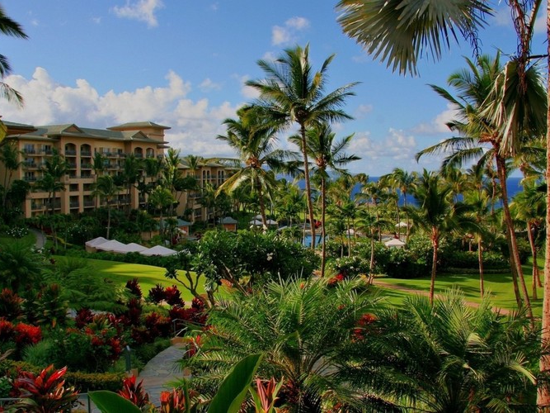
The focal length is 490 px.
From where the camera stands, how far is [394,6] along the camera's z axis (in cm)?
600

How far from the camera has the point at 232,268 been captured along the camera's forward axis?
48.4ft

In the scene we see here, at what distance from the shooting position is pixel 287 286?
8.19m

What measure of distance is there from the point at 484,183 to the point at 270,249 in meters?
35.1

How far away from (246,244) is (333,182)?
43304 millimetres

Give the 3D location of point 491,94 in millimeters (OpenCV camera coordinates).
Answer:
(3320, -1711, 7531)

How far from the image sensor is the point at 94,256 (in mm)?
35248

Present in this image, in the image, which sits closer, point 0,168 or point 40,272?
point 40,272

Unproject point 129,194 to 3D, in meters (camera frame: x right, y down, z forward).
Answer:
(-18.01, -1.48, 60.13)

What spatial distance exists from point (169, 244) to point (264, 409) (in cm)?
4462

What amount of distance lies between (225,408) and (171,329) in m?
11.6

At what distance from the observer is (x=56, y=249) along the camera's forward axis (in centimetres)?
3742

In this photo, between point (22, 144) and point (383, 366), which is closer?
point (383, 366)

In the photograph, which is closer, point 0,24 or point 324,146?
point 0,24

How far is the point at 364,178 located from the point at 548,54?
63982mm

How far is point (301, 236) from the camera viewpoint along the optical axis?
183 ft

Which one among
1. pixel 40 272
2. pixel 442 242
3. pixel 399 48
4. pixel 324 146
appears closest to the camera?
pixel 399 48

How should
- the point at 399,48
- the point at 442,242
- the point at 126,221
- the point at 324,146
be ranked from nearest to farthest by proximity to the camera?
the point at 399,48
the point at 324,146
the point at 442,242
the point at 126,221

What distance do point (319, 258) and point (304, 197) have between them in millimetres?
42862

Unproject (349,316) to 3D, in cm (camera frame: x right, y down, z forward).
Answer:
(114, 170, 753)

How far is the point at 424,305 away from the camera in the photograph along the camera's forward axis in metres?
7.62

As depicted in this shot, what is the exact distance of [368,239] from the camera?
52.8 meters

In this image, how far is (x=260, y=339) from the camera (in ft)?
24.6
